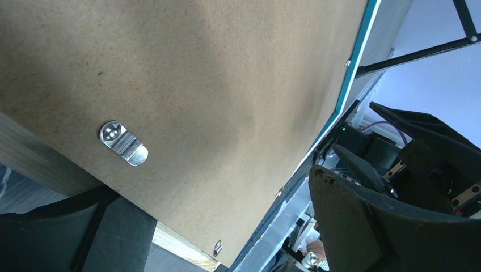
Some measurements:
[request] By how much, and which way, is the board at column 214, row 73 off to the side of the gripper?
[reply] left: 9mm
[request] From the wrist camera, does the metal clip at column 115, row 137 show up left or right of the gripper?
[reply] left
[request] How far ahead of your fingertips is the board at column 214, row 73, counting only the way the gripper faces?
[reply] 17mm
